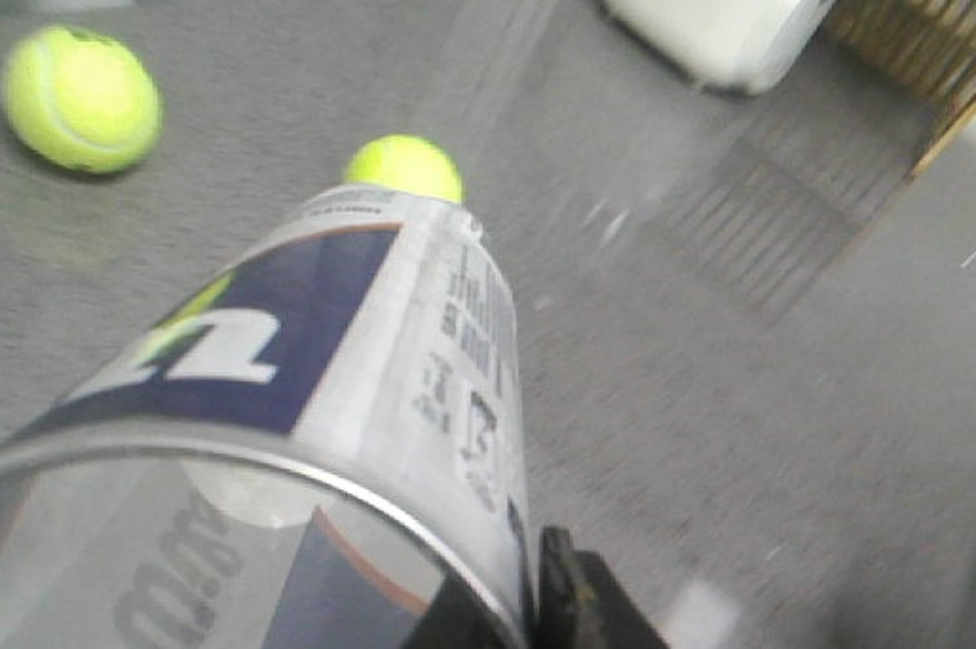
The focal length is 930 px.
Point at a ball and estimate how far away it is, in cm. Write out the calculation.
Pixel: (82, 99)
Edges: (60, 164), (103, 36)
Size in the image = sqrt((103 - 60)**2 + (164 - 36)**2) = 135 px
True size ~ 6.5 cm
Depth = focal length * true size / size in the image = 930 * 6.5 / 135 = 44.8 cm
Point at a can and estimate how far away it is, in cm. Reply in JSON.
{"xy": [196, 564], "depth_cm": 16.5}
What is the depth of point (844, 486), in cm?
59.2
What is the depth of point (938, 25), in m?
1.183
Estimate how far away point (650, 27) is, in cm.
96.0
